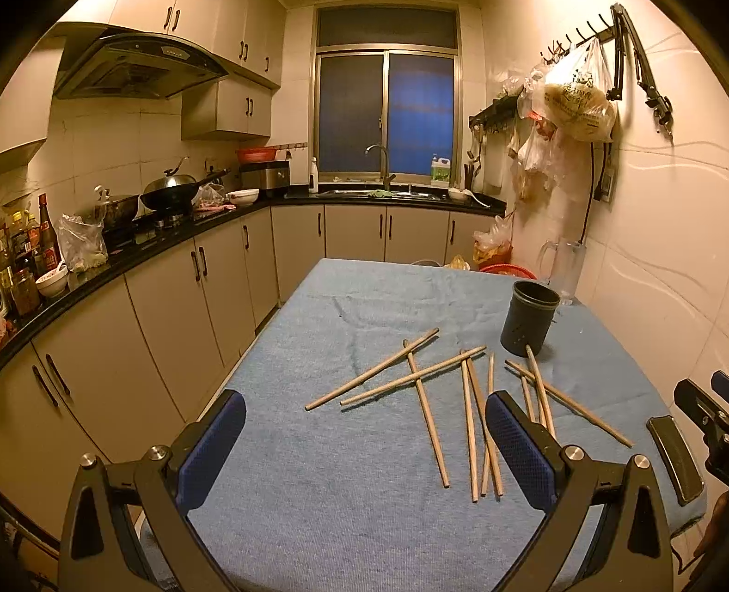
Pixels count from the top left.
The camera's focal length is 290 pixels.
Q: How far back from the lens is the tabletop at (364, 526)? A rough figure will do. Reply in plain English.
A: I'd estimate 0.2 m.
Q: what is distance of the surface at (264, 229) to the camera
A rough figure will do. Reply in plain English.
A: That's 1.6 m.
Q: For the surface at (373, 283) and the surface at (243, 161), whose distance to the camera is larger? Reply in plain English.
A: The surface at (243, 161) is more distant.
